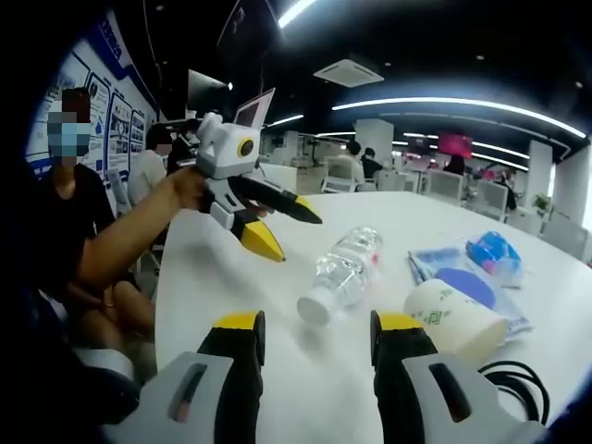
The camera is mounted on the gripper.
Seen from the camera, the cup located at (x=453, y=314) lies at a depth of 100 mm.
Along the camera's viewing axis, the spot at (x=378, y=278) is 249 mm out.
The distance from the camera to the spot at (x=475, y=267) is 225 mm.
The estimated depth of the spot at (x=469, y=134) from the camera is 3363 mm.
